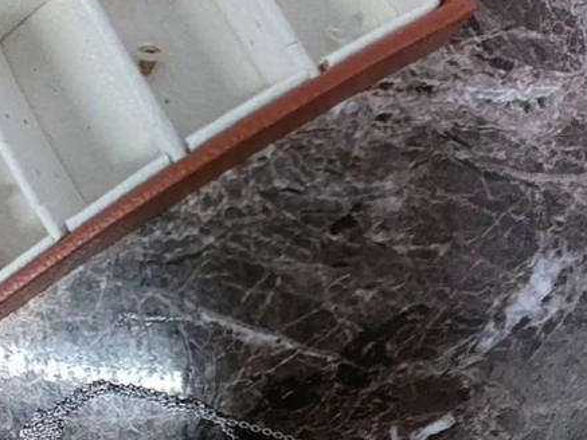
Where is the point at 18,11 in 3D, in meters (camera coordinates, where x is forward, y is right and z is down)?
(0.081, -0.059, -0.046)

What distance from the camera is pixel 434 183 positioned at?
90mm

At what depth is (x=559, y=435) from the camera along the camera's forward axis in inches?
3.68

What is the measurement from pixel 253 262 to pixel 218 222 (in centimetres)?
1.1

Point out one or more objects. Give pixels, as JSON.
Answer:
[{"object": "thin silver chain", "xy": [137, 388]}]

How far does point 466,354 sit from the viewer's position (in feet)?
0.30

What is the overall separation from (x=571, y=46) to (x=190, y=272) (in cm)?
9.9

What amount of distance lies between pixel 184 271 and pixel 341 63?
0.05 meters

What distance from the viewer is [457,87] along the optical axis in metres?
0.09

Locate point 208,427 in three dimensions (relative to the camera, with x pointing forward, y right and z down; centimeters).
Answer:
(9.5, -1.9, 4.7)

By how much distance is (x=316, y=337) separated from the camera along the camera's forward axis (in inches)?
3.66

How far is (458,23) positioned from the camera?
6.8cm

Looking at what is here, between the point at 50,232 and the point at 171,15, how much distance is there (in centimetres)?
5.0

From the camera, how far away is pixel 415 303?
3.62 inches

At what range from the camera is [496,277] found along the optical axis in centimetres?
9.1
